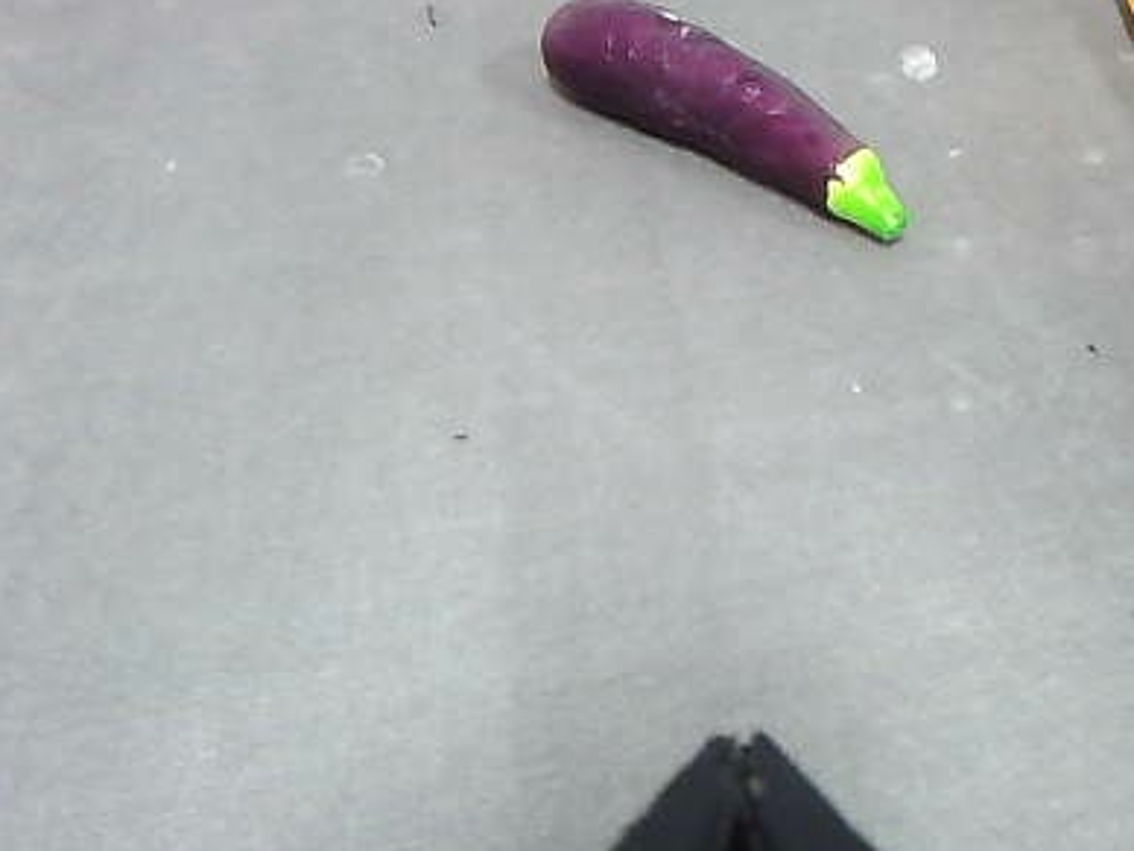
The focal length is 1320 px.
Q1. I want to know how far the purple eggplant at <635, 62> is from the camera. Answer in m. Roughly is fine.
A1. around 0.51 m

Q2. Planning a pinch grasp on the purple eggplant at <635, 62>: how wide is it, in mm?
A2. around 37 mm

